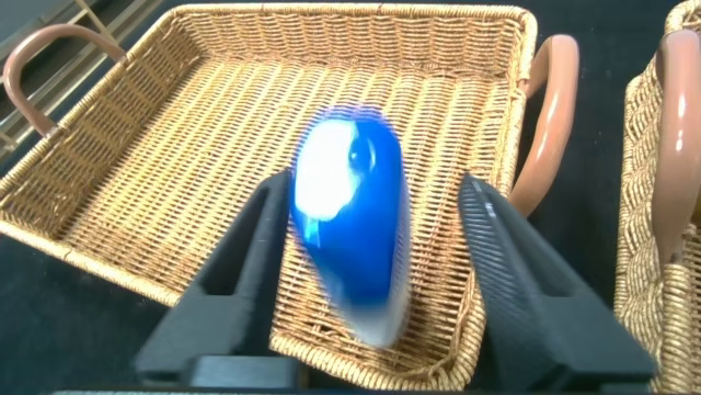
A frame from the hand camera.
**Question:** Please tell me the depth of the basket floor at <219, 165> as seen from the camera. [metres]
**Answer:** 0.344 m from the camera.

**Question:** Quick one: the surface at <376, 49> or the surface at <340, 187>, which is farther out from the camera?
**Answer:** I'd go with the surface at <376, 49>.

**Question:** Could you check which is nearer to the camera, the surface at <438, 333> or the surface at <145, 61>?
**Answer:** The surface at <438, 333> is in front.

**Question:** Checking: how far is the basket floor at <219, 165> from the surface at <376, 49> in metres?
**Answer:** The distance is about 0.192 m.

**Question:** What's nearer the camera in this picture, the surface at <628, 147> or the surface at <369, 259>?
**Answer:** The surface at <369, 259> is closest.

